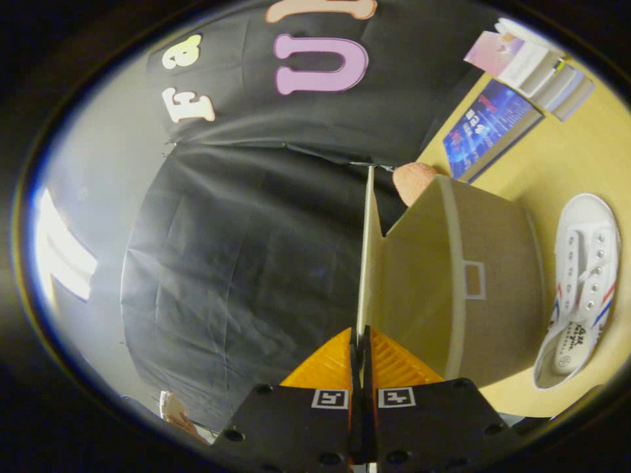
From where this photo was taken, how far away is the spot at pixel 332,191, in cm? Depth: 83.4cm.
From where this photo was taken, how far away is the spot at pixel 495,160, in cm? Looks like 27.1cm.
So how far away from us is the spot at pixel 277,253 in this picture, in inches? I'd say 30.3in.
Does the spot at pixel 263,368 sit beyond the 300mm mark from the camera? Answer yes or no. Yes
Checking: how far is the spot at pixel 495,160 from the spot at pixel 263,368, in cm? About 96.7cm apart.
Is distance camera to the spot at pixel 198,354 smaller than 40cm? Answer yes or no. No
